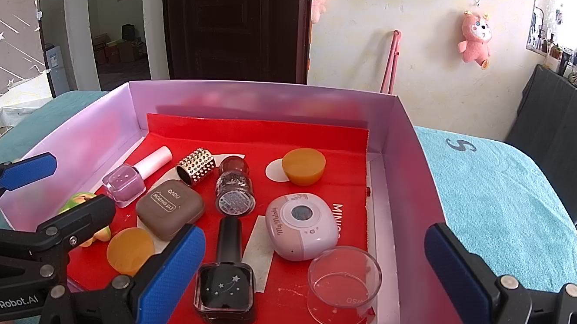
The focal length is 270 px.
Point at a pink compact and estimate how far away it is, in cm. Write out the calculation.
Pixel: (302, 227)
Edge pixels: (269, 236), (333, 215)
Span in the image = sqrt((333 - 269)^2 + (236 - 215)^2) = 67 px
Physical span ≈ 4.3 cm
Depth = focal length * physical span / span in the image = 270 * 4.3 / 67 = 17.3 cm
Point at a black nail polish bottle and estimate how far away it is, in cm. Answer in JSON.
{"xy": [225, 289], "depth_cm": 12.4}
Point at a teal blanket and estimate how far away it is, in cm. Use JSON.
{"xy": [500, 203], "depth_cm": 21.3}
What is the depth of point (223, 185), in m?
0.188
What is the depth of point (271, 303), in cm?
13.7
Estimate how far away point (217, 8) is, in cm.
89.5
